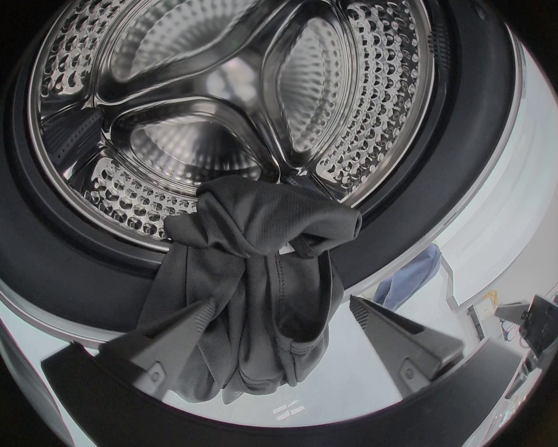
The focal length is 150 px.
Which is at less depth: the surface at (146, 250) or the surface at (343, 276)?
The surface at (146, 250)
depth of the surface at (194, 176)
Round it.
Around 29 centimetres
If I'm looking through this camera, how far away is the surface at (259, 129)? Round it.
Around 26 centimetres
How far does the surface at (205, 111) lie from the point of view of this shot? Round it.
Around 20 centimetres
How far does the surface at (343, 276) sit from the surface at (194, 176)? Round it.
Around 33 centimetres
